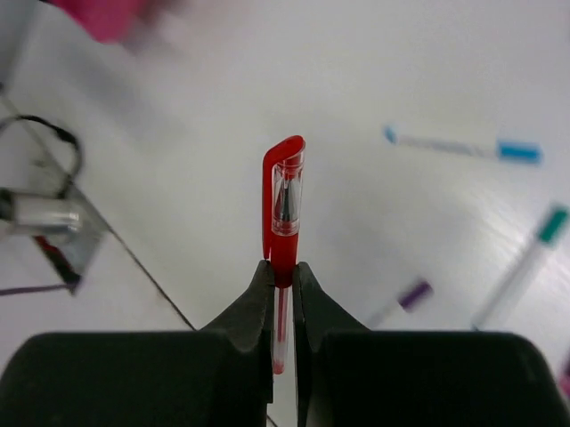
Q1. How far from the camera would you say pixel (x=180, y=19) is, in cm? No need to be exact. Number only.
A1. 44

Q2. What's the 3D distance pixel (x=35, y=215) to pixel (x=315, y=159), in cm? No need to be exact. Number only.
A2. 39

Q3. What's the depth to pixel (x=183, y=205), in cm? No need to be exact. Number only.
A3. 43

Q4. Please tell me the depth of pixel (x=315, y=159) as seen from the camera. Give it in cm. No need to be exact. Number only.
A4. 36

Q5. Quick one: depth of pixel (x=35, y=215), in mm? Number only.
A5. 467

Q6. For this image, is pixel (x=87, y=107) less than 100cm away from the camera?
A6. yep

